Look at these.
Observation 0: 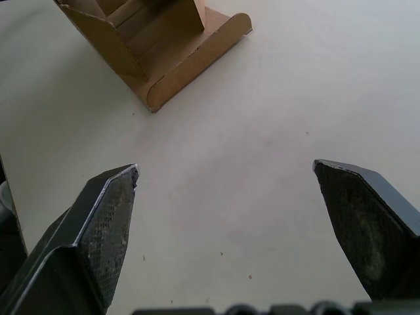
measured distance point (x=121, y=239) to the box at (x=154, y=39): 7.5 in
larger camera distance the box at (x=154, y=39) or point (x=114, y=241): The box at (x=154, y=39)
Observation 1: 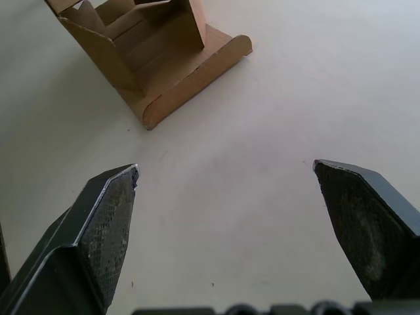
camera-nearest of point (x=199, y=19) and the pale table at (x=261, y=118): The pale table at (x=261, y=118)
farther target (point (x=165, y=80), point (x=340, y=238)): Point (x=165, y=80)
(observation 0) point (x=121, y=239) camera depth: 3.1 in
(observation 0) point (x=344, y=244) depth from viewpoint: 3.3 in
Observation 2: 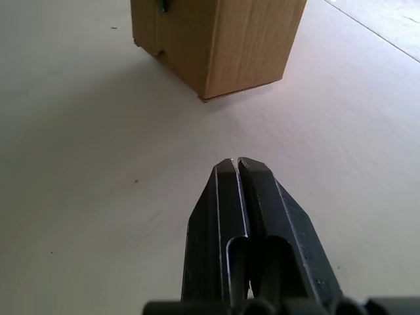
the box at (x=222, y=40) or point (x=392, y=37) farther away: Point (x=392, y=37)
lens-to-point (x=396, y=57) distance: 9.1 in
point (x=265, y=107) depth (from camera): 7.3 in
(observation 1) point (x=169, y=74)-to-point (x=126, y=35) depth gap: 1.4 in
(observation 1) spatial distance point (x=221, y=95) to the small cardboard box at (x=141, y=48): 3.7 in
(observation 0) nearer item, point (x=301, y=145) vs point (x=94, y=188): Point (x=94, y=188)
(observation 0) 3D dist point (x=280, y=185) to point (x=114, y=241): 3.2 in
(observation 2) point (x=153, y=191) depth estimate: 5.5 in
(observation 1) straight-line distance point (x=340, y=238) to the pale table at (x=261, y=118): 3.5 in
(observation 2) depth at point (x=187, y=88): 7.4 in
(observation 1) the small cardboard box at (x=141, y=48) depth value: 8.7 in
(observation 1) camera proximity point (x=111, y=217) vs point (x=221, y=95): Point (x=111, y=217)
